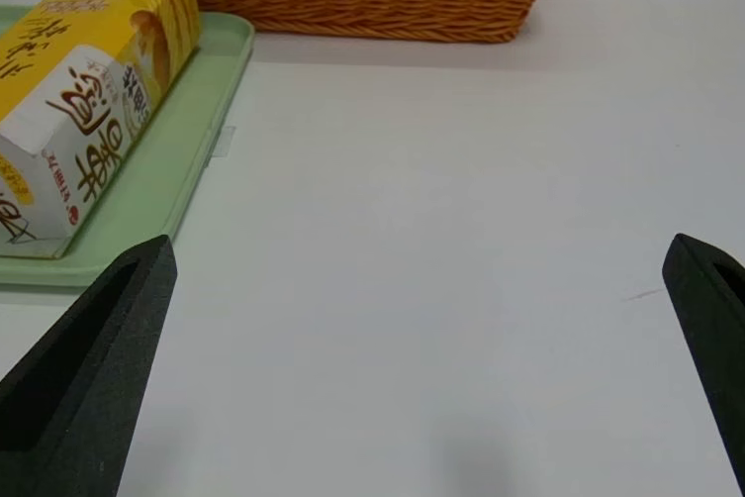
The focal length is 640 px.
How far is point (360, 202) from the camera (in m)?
0.310
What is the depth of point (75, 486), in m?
0.076
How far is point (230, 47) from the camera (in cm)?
42.4
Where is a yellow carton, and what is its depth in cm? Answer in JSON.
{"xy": [7, 151], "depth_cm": 23.1}
